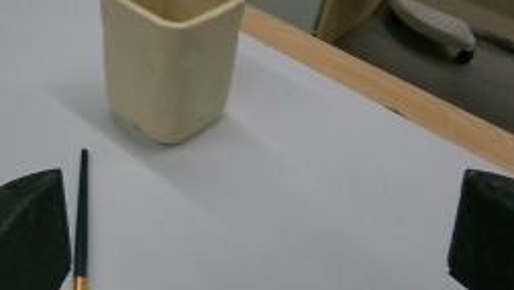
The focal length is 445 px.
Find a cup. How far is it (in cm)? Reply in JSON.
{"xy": [172, 50], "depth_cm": 28.0}
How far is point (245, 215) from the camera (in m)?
0.310
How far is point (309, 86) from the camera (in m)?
0.431
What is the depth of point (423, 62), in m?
1.749
